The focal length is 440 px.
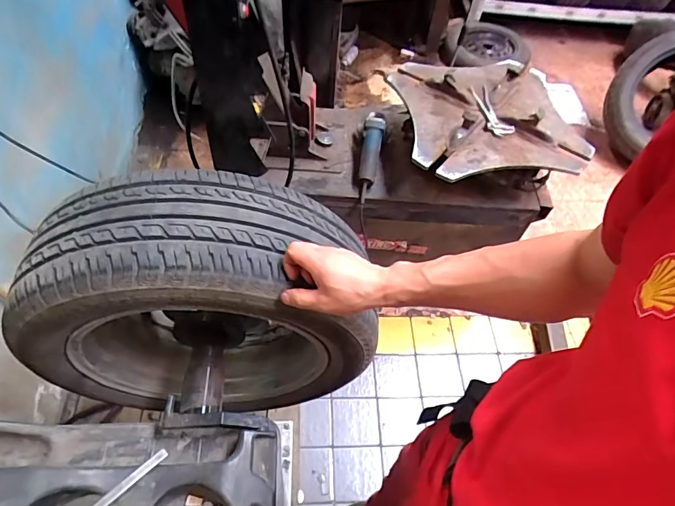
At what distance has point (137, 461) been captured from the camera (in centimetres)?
56.1

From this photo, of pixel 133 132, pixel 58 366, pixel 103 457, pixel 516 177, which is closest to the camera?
pixel 103 457

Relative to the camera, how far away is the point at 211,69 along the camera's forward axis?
98.0 centimetres

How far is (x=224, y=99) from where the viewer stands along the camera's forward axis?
1.070m

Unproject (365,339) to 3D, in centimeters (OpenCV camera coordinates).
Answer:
(4.6, 14.3, 72.4)

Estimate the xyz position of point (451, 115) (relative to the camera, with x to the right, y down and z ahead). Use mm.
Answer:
(332, -401, 1278)

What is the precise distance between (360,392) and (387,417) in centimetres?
12.0

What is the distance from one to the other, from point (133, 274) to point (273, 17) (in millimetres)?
1575

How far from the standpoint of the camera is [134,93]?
2.102 metres

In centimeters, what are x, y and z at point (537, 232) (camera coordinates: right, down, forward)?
(94.5, -9.7, 207.2)

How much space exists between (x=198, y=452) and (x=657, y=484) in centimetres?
52.4

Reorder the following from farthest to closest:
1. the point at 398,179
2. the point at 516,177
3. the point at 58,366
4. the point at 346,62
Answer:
1. the point at 346,62
2. the point at 398,179
3. the point at 516,177
4. the point at 58,366

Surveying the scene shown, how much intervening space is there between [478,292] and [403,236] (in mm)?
962

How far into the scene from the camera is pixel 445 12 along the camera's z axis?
2564mm

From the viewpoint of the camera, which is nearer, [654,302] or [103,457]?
[654,302]

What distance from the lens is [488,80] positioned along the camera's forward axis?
4.646 ft

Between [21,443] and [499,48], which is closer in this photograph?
[21,443]

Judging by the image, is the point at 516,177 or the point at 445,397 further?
the point at 445,397

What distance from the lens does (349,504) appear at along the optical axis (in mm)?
1293

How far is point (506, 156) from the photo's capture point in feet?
3.890

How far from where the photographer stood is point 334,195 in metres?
1.342

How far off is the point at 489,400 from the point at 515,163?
88.4cm

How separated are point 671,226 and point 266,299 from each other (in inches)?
17.80
